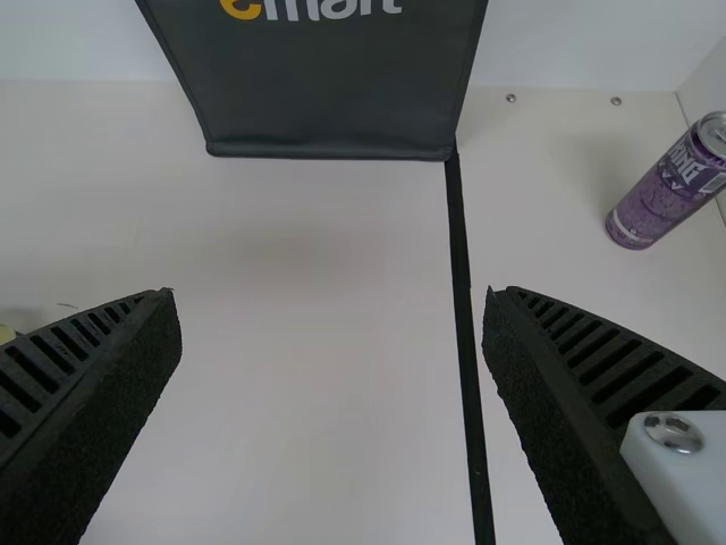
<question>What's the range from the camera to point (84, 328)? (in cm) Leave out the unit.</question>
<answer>9.1</answer>
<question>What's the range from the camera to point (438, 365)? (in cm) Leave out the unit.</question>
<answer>43.8</answer>
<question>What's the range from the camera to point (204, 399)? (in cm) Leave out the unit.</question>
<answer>42.0</answer>
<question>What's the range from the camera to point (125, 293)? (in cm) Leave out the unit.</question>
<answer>46.3</answer>
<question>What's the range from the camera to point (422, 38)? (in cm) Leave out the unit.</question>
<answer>40.0</answer>
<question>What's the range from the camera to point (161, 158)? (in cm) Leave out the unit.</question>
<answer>53.4</answer>
